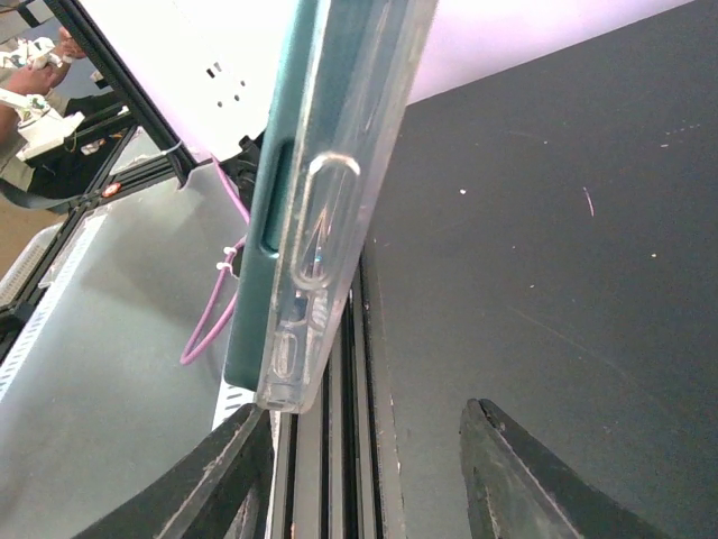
**Please tell me whether the spot at pixel (171, 161) or the spot at pixel (406, 156) is farther from the camera.**
The spot at pixel (171, 161)

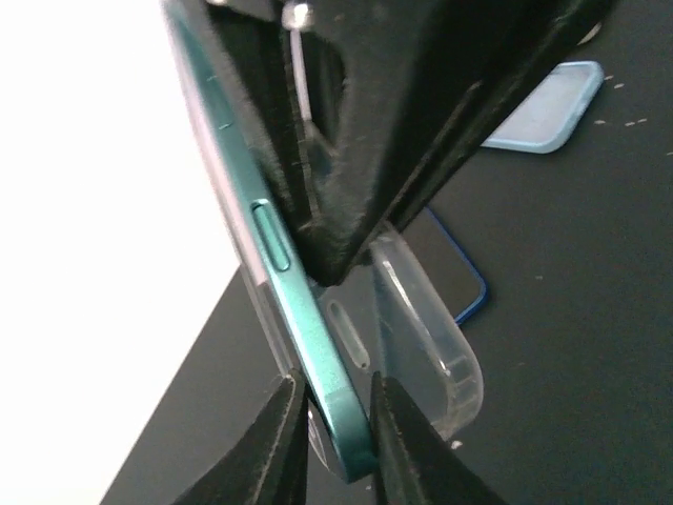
**Please tell me whether the spot at pixel (281, 192) or the spot at pixel (573, 239) is farther from the camera.**
The spot at pixel (573, 239)

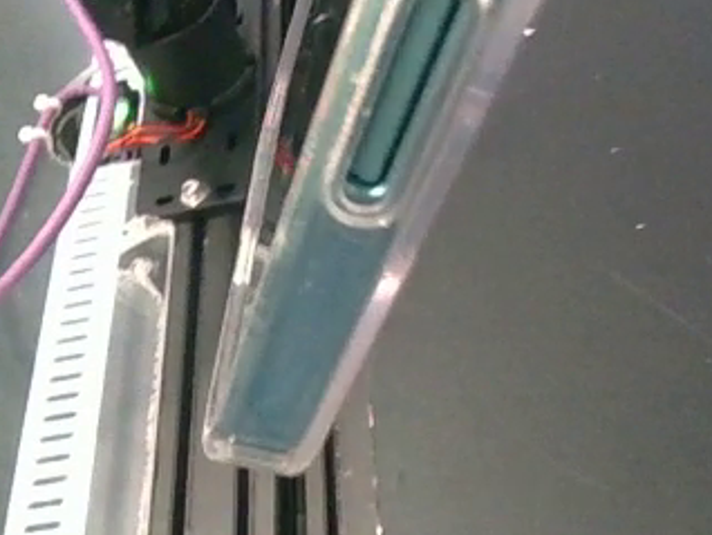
**Please tell me whether the spot at pixel (160, 213) or the spot at pixel (410, 495) is farther from the camera.**
The spot at pixel (160, 213)

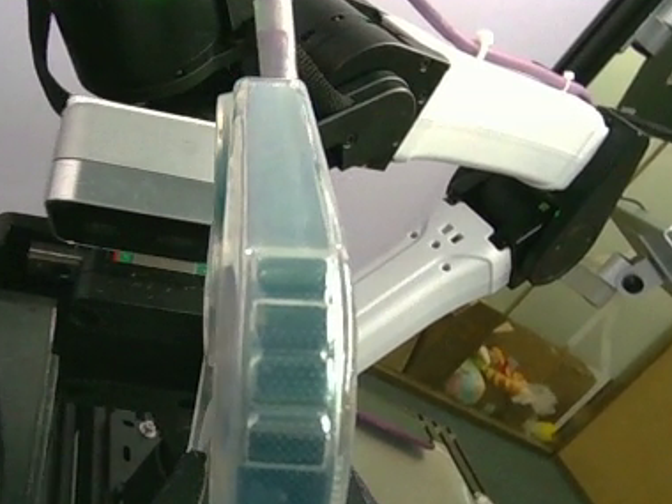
**Please tell me whether the spot at pixel (154, 285) or the spot at pixel (545, 458) is farther from the camera.**
The spot at pixel (545, 458)

